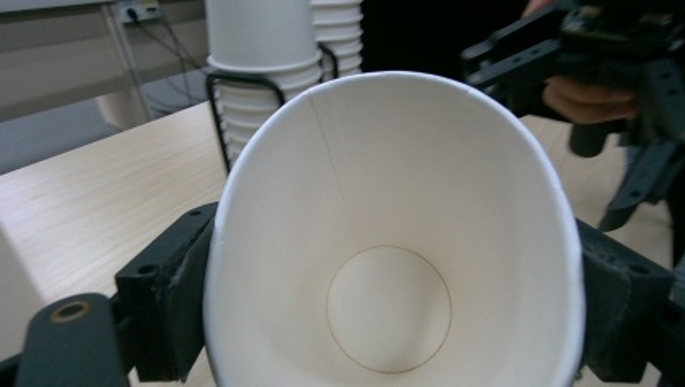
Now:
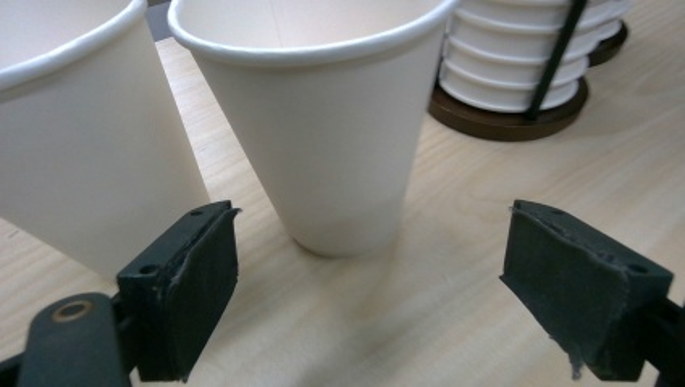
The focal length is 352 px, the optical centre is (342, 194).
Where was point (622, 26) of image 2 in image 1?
hidden
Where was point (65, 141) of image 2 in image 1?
out of view
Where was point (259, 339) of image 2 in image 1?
out of view
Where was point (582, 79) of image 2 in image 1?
hidden
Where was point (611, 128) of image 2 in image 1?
hidden
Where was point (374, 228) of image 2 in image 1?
hidden
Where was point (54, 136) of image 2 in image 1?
out of view
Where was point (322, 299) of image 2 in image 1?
hidden
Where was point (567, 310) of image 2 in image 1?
on the gripper
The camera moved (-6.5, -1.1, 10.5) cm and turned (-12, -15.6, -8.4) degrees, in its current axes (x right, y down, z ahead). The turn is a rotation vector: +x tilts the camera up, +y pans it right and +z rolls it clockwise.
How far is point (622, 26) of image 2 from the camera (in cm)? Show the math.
Same point in image 1: hidden, so can't triangulate
Depth by eye ≈ 26.6 cm
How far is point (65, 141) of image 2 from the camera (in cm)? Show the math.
Same point in image 1: out of view, so can't triangulate
Depth by eye ≈ 9.7 cm
